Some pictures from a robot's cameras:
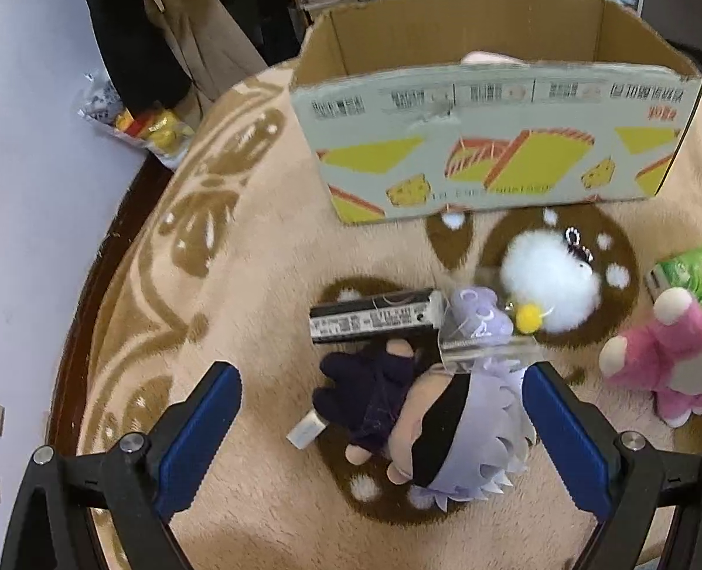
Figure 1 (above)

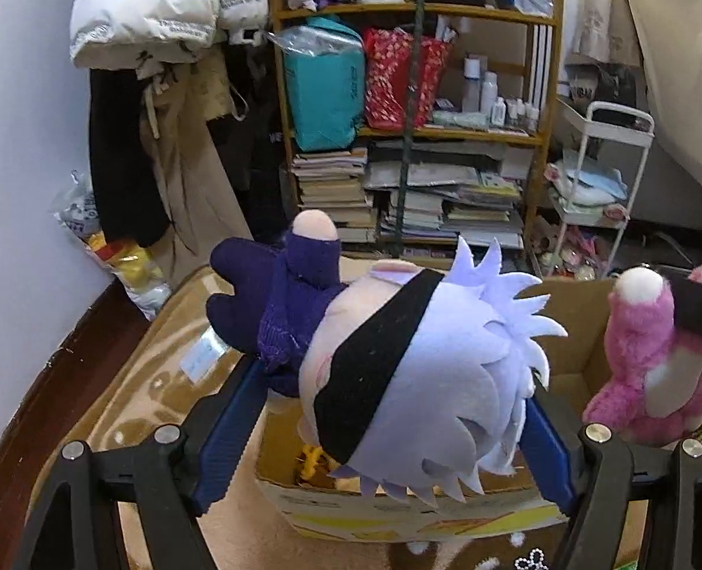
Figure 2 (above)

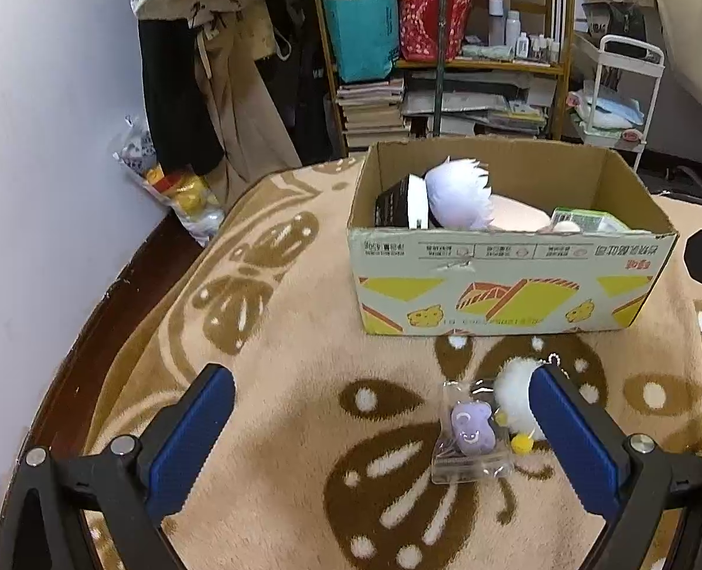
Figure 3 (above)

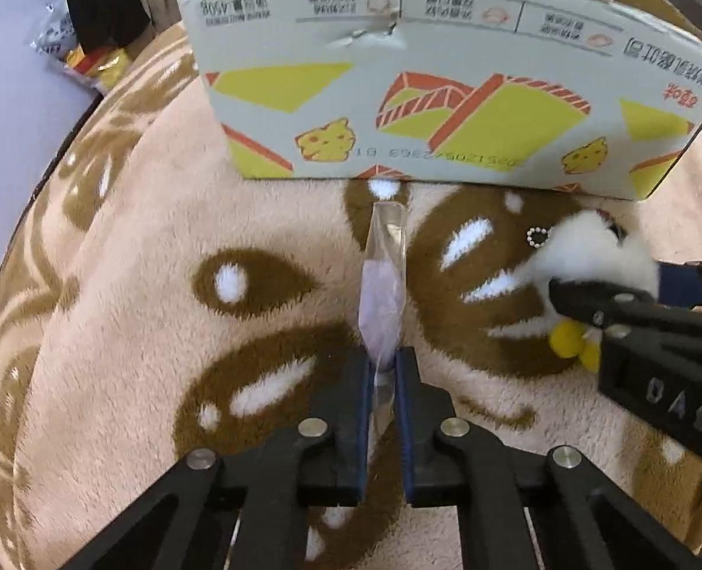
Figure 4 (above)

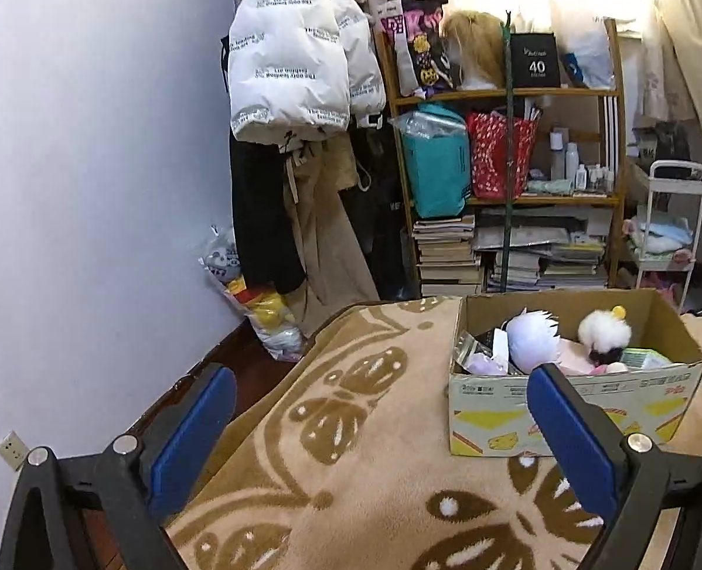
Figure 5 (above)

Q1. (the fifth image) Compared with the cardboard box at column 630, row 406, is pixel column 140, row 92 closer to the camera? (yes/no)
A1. No

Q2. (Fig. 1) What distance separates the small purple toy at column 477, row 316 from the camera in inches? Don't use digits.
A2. Seven inches

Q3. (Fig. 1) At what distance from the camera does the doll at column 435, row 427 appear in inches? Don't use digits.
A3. Six inches

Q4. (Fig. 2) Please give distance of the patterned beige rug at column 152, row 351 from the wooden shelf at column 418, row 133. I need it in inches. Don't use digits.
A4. Thirty inches

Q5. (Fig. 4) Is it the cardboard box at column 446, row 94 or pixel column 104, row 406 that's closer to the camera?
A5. The cardboard box at column 446, row 94

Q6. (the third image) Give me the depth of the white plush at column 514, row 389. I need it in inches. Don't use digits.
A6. Nine inches

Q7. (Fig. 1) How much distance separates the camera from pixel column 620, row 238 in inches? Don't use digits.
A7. Eight inches

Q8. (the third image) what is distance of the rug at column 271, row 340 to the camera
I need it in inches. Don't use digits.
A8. Thirteen inches

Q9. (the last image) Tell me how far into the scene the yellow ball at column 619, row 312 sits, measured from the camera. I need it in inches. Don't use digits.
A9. Twelve inches

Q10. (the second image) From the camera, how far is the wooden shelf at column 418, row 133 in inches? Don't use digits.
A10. Thirty-three inches

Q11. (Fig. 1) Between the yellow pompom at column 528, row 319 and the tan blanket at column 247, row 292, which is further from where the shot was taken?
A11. The tan blanket

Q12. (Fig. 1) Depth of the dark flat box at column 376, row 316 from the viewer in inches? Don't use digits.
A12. Seven inches

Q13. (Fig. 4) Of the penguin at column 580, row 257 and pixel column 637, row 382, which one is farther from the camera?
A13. The penguin at column 580, row 257

